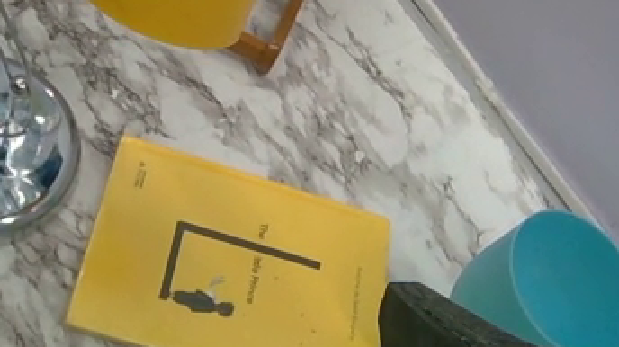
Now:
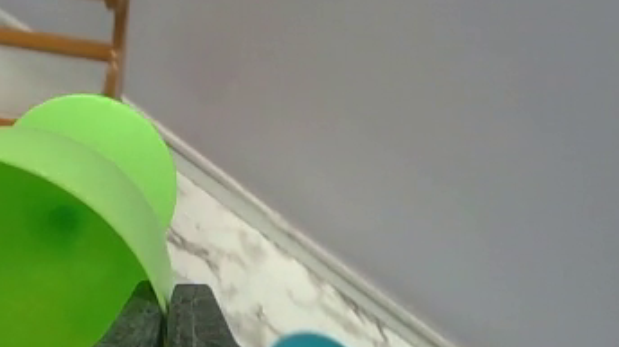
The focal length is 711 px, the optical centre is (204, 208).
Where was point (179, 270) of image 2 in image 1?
[365, 103]
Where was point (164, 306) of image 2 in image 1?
on the gripper
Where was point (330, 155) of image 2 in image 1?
[610, 21]
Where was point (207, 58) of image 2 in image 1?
out of view
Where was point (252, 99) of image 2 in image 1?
out of view
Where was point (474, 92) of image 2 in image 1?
out of view
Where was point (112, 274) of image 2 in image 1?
out of view
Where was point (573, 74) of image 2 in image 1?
out of view
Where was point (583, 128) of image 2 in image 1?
out of view
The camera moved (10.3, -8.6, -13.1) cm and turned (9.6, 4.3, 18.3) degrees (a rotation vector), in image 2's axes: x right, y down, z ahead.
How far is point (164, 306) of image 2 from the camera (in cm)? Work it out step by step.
In image 1: it moves with the camera, so can't triangulate
Depth by eye ≈ 12.9 cm
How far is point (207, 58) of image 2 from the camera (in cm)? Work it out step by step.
In image 1: out of view, so can't triangulate
Depth by eye ≈ 77.5 cm
